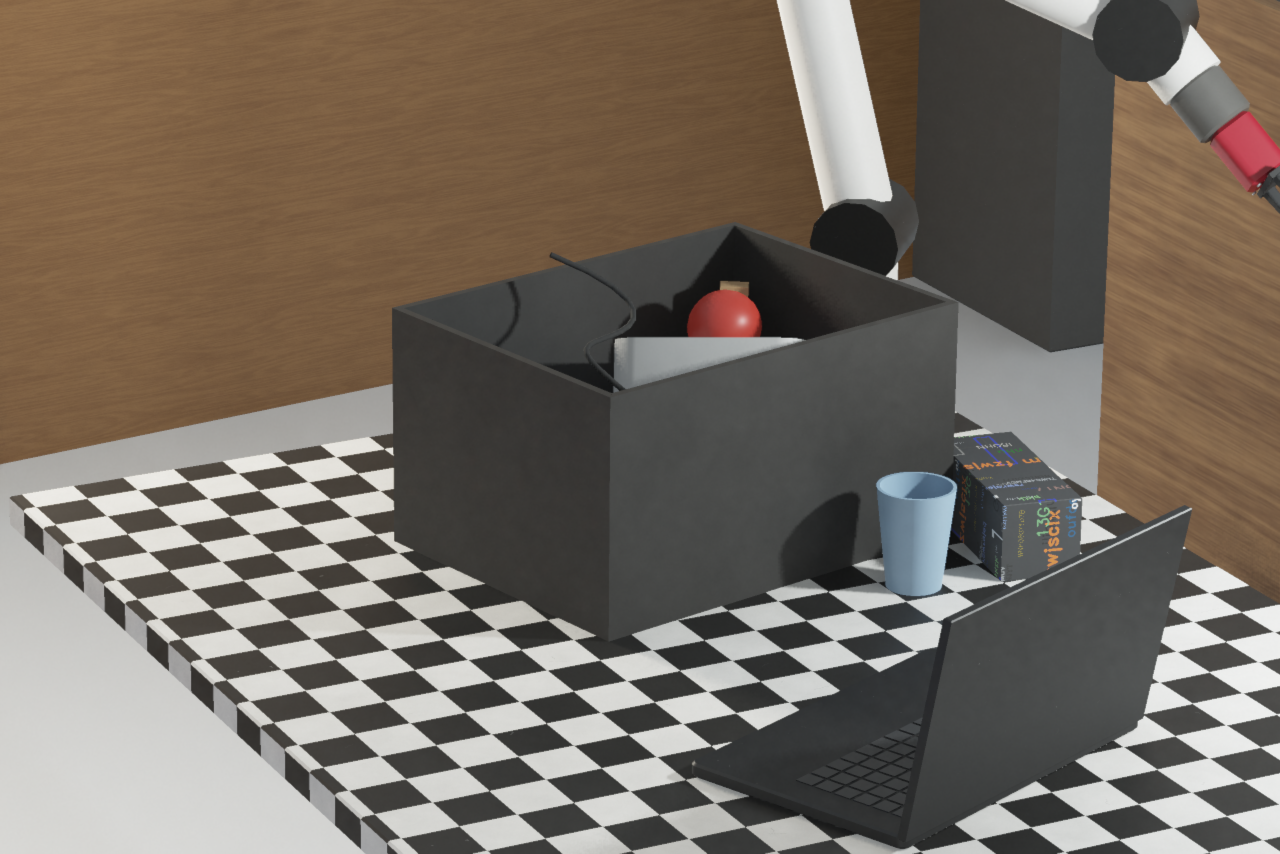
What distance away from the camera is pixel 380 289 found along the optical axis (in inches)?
281.17

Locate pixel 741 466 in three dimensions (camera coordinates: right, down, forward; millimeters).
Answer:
(87, 34, 4144)

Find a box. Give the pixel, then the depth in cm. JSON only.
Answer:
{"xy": [1012, 507], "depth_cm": 421.1}

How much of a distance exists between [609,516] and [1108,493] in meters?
1.055

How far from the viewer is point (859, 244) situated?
455.5 cm

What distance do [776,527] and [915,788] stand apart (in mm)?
551

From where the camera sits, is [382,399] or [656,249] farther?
[382,399]

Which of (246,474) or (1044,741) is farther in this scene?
(246,474)

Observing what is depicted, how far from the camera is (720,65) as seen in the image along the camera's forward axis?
24.175 feet

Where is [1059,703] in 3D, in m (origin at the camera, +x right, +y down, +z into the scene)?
(0.331, 0.218, 3.806)

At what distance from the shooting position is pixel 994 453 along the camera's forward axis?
4331mm

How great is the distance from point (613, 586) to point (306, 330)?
10.024 ft

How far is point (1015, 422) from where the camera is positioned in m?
7.068

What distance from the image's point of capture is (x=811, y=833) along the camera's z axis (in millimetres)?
3738

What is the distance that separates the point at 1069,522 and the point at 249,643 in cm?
72.9

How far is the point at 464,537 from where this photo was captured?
4227mm

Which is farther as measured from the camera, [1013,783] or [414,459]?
[414,459]

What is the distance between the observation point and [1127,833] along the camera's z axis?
3.743 m
